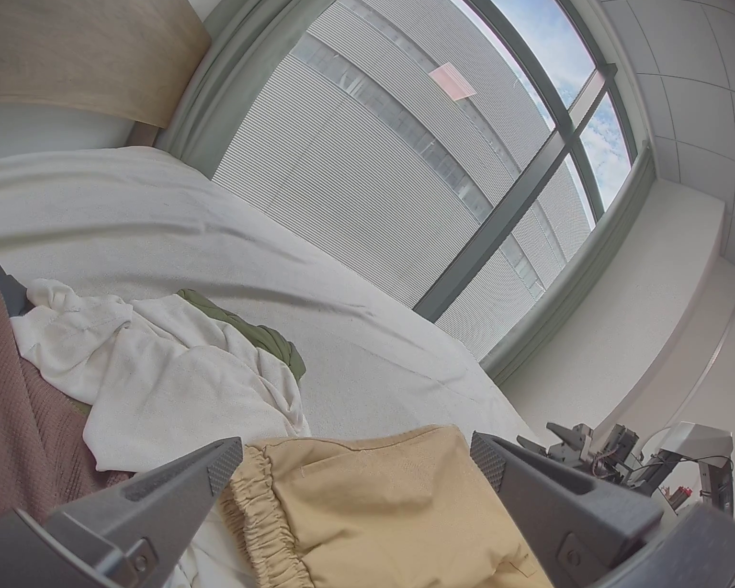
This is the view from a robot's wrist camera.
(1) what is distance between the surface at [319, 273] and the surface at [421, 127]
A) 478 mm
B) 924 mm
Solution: B) 924 mm
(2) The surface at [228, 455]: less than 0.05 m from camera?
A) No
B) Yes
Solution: A) No
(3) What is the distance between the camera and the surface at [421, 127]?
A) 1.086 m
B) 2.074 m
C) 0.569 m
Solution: A) 1.086 m
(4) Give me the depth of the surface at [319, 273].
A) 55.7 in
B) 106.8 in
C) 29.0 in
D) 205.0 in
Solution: C) 29.0 in
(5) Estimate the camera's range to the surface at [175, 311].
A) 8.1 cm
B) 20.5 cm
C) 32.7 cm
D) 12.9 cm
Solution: B) 20.5 cm
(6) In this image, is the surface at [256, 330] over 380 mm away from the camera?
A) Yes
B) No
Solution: B) No
